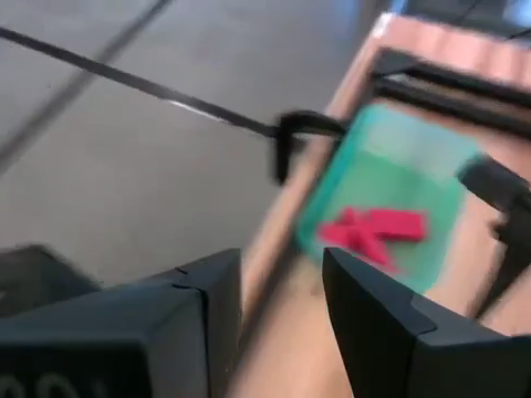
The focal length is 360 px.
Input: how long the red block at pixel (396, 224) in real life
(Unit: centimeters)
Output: 5.6 centimeters
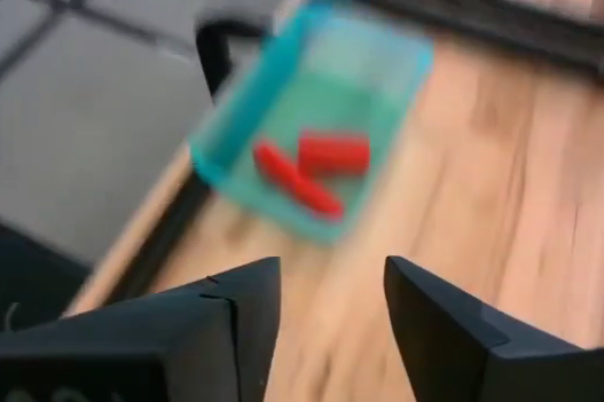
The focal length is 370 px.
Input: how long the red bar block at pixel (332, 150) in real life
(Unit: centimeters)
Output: 5.7 centimeters
